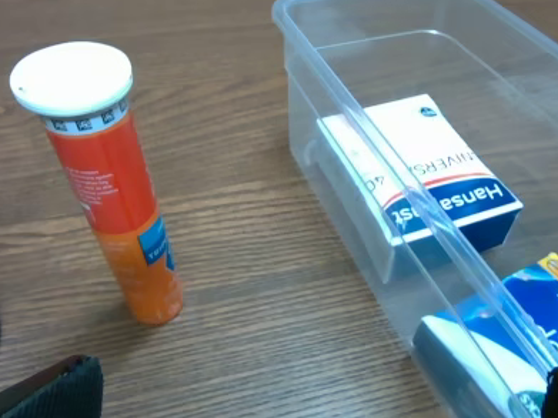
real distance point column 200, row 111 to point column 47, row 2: 9.1 inches.
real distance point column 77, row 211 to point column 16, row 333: 3.1 inches.
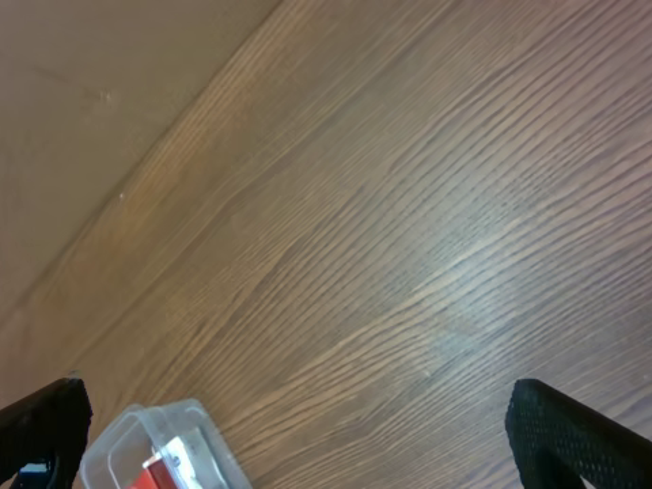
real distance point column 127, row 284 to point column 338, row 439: 14.5 inches.
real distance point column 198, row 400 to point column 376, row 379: 9.5 inches.
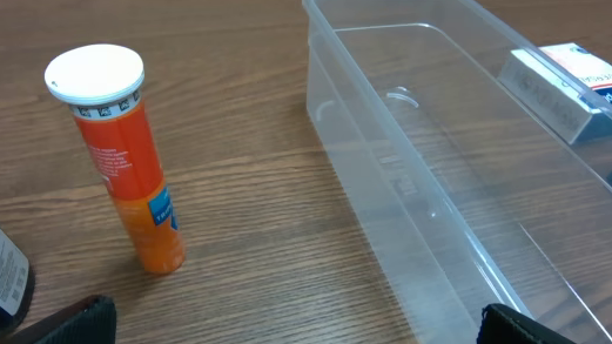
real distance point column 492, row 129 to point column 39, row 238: 12.8 inches.
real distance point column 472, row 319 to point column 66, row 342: 5.7 inches.
